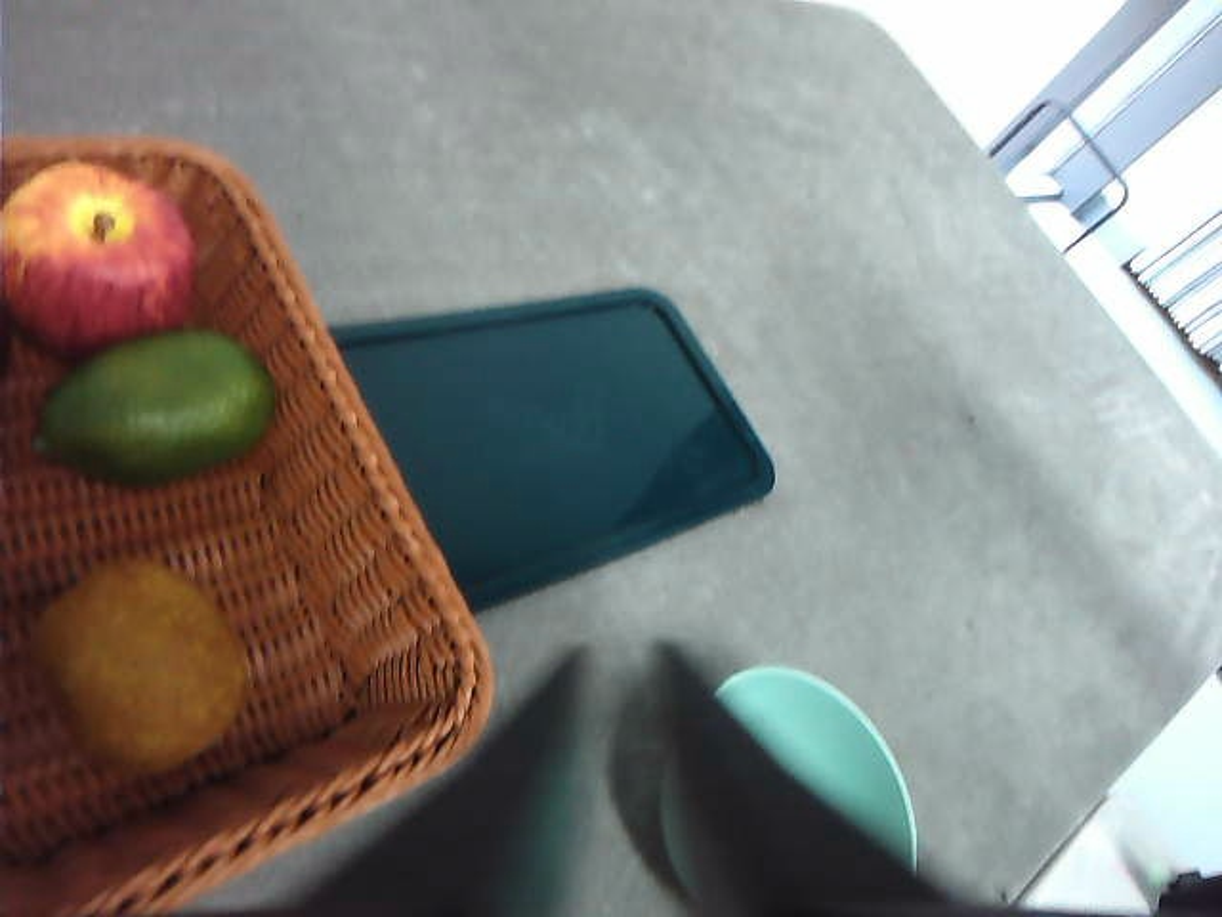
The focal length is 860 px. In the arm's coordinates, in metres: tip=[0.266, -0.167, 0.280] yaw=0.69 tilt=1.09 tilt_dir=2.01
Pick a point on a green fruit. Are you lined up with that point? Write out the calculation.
Green fruit: at (167, 405)
Going straight down, the gripper lands: below the image
Offset right in the image ≈ -0.101 m
Offset up in the image ≈ 0.164 m
Image right, in the arm's axes = (cos(yaw), sin(yaw)) = (cos(0.69), sin(0.69)) = (0.771, 0.637)
Image up, in the arm's axes = (-sin(yaw), cos(yaw)) = (-0.637, 0.771)
Move = offset right × image right + offset up × image up = -0.101 × (0.771, 0.637) + 0.164 × (-0.637, 0.771) = (-0.182, 0.062) m
New position = tip + move = (0.266, -0.167) + (-0.182, 0.062) = (0.084, -0.105) m
Length of the move = √((-0.182)² + 0.062²) = 0.192 m
Lined up (within 0.02 m)? 0.192 ≥ 0.02, so no
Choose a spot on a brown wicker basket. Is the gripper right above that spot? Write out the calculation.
Brown wicker basket: at (302, 535)
Going straight down, the gripper lands: below the image
Offset right in the image ≈ -0.043 m
Offset up in the image ≈ 0.148 m
Image right, in the arm's axes = (cos(yaw), sin(yaw)) = (cos(0.69), sin(0.69)) = (0.771, 0.637)
Image up, in the arm's axes = (-sin(yaw), cos(yaw)) = (-0.637, 0.771)
Move = offset right × image right + offset up × image up = -0.043 × (0.771, 0.637) + 0.148 × (-0.637, 0.771) = (-0.127, 0.087) m
New position = tip + move = (0.266, -0.167) + (-0.127, 0.087) = (0.139, -0.080) m
Length of the move = √((-0.127)² + 0.087²) = 0.154 m
Lined up (within 0.02 m)? 0.154 ≥ 0.02, so no
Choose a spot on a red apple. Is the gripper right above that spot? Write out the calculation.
Red apple: at (100, 253)
Going straight down, the gripper lands: below the image
Offset right in the image ≈ -0.138 m
Offset up in the image ≈ 0.207 m
Image right, in the arm's axes = (cos(yaw), sin(yaw)) = (cos(0.69), sin(0.69)) = (0.771, 0.637)
Image up, in the arm's axes = (-sin(yaw), cos(yaw)) = (-0.637, 0.771)
Move = offset right × image right + offset up × image up = -0.138 × (0.771, 0.637) + 0.207 × (-0.637, 0.771) = (-0.238, 0.072) m
New position = tip + move = (0.266, -0.167) + (-0.238, 0.072) = (0.028, -0.095) m
Length of the move = √((-0.238)² + 0.072²) = 0.249 m
Lined up (within 0.02 m)? 0.249 ≥ 0.02, so no
